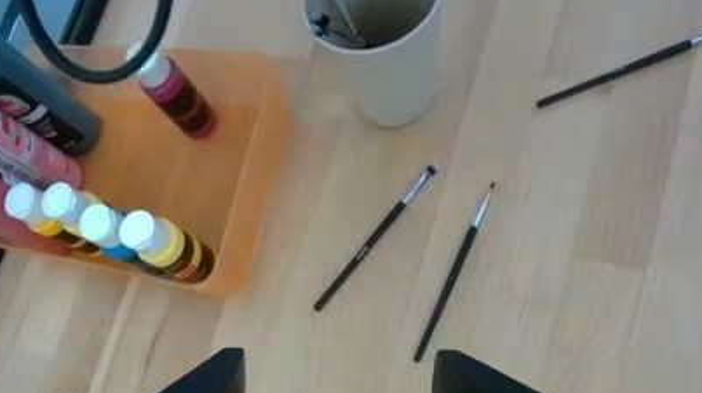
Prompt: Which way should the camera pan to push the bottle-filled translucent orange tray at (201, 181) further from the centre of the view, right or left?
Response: Right

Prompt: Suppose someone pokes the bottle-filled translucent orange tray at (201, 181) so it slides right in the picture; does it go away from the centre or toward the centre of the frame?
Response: Toward the centre

